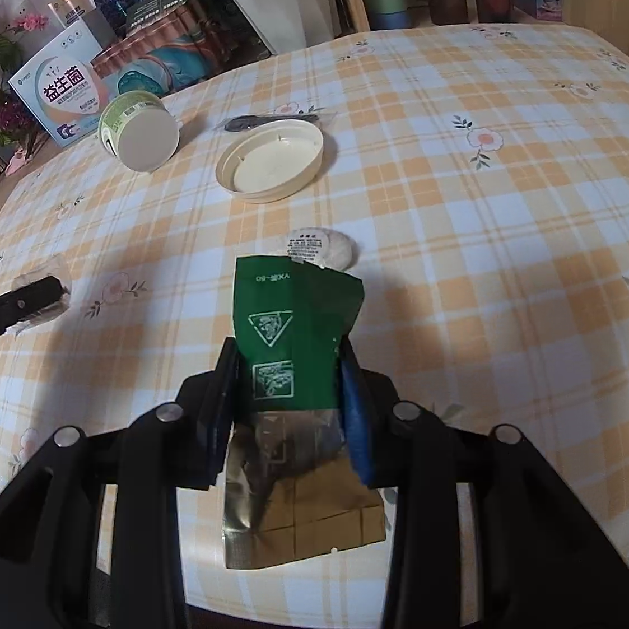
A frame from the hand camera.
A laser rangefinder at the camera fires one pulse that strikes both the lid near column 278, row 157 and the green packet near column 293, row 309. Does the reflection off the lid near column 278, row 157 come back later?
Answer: yes
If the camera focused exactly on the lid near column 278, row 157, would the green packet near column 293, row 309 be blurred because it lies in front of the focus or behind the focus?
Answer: in front of the focus
